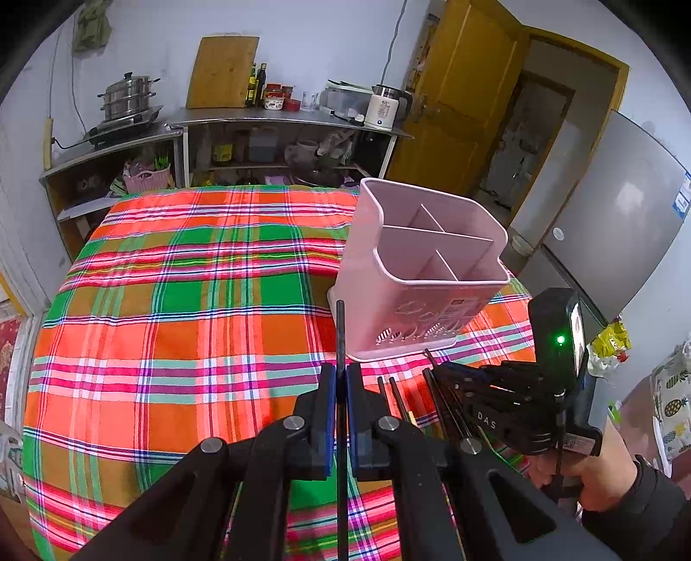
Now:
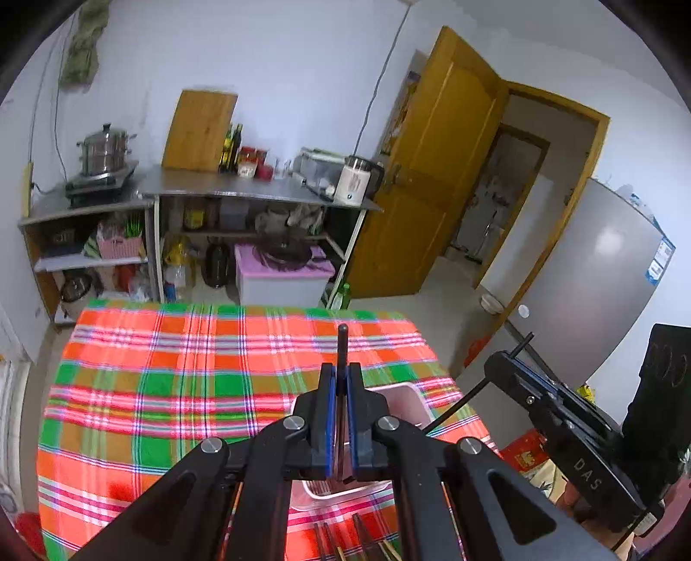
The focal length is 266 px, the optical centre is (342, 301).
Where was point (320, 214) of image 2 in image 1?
[349, 145]
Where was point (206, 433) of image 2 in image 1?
[246, 271]
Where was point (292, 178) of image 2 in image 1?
[319, 110]
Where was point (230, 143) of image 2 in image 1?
[255, 81]
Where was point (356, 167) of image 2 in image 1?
[385, 95]
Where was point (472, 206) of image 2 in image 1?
[500, 151]
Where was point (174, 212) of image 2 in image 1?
[202, 148]
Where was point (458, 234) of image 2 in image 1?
[488, 175]
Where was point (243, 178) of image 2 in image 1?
[271, 110]
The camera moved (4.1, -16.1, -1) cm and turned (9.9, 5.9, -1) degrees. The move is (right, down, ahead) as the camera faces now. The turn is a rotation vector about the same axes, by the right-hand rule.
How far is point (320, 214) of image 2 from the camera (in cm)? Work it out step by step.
In image 1: (349, 145)
Lens distortion: too large to triangulate
Estimated depth ~ 159.4 cm
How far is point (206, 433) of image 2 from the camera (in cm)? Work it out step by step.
In image 1: (246, 271)
Lens distortion: too large to triangulate
Estimated depth ~ 28.5 cm
